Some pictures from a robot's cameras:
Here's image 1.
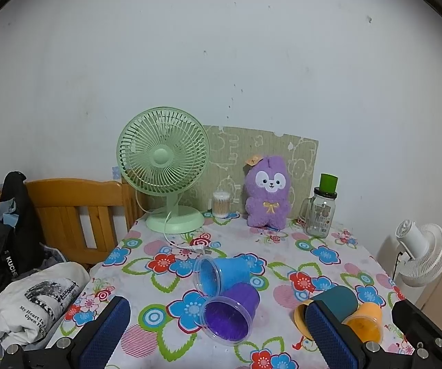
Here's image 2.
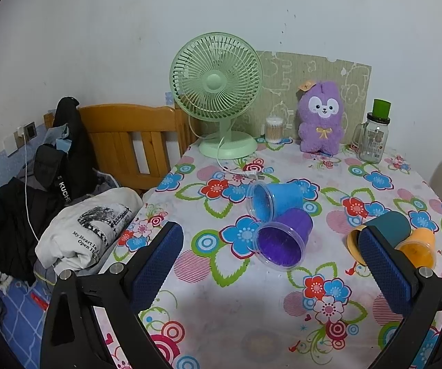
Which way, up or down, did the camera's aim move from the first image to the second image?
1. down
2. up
1
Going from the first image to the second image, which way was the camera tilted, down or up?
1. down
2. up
1
